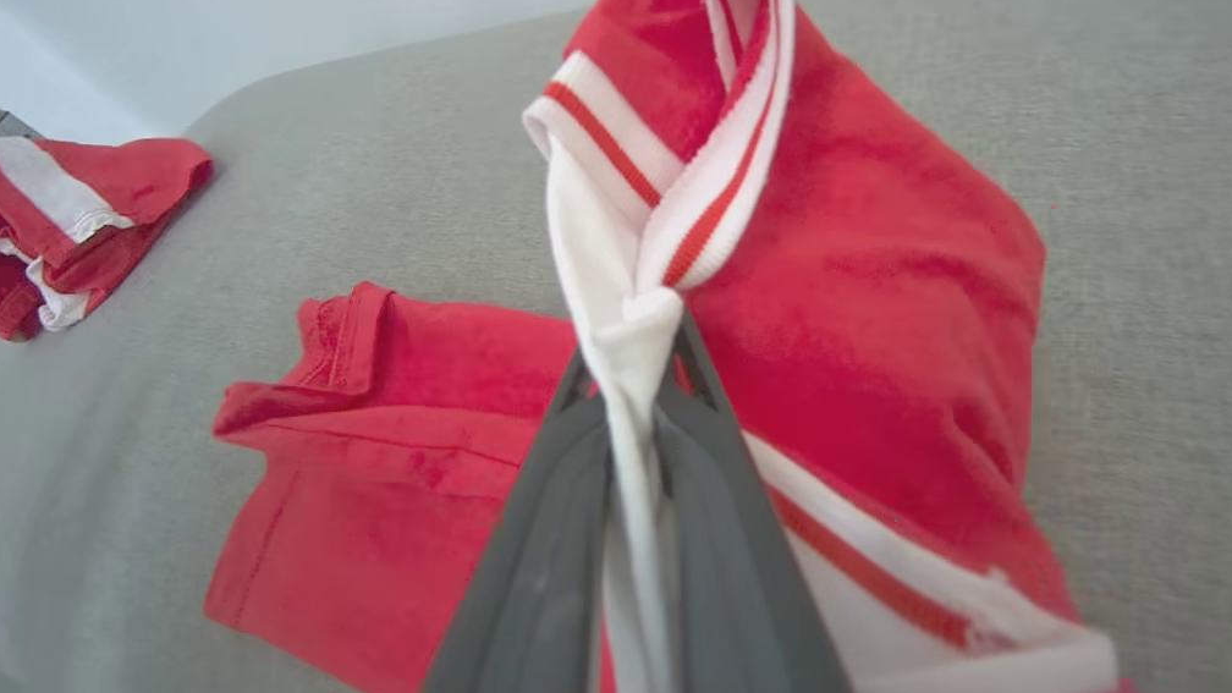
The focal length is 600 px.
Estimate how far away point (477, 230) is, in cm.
30.0
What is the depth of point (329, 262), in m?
0.330
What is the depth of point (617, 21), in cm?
12.1
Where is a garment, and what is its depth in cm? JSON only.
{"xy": [49, 210], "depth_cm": 38.7}
